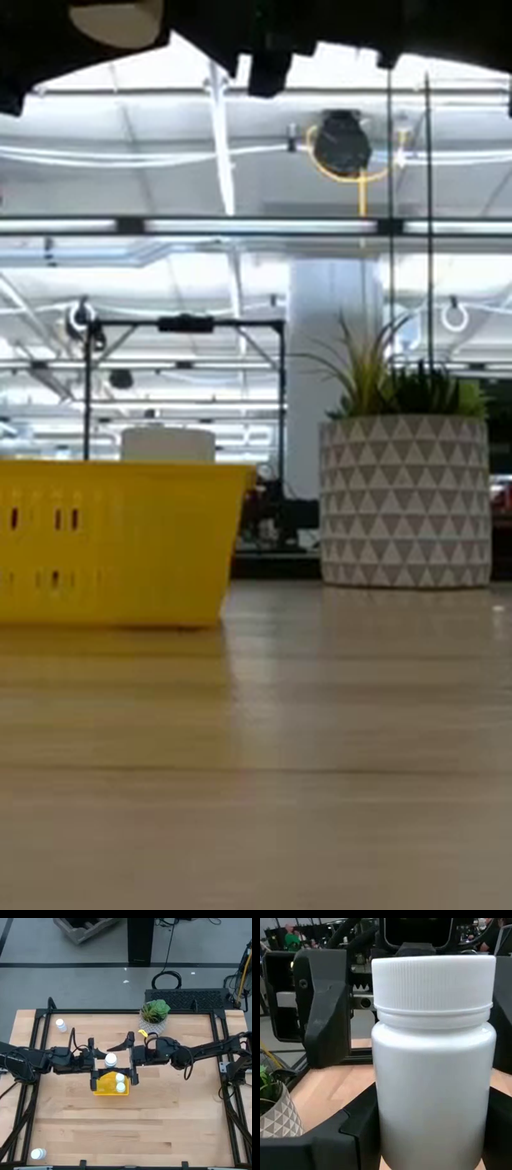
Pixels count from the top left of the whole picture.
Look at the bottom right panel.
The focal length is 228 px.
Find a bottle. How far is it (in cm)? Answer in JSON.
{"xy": [432, 1059], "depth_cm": 6.0}
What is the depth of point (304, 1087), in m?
0.605
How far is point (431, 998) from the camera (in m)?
0.057
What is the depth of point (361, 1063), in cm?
68.4
